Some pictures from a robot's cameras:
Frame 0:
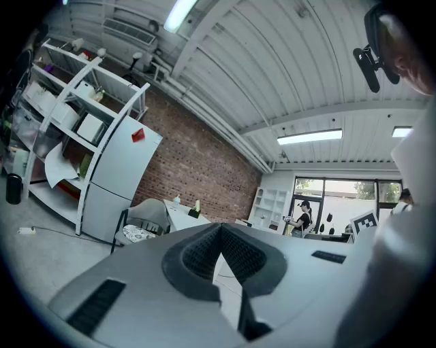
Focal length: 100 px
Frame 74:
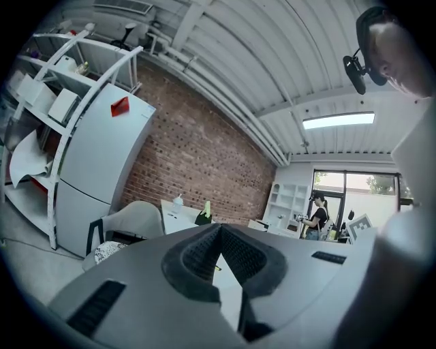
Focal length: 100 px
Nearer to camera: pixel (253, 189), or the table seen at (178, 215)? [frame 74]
table seen at (178, 215)

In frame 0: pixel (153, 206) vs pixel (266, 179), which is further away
pixel (266, 179)

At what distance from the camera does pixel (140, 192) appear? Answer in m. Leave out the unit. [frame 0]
1.5

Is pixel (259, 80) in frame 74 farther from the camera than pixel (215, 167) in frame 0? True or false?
False

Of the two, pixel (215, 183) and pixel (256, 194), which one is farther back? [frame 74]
pixel (256, 194)

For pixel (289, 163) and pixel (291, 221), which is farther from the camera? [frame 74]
pixel (289, 163)

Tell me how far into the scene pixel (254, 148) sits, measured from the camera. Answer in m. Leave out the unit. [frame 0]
3.1

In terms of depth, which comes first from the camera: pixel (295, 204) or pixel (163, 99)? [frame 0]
pixel (163, 99)

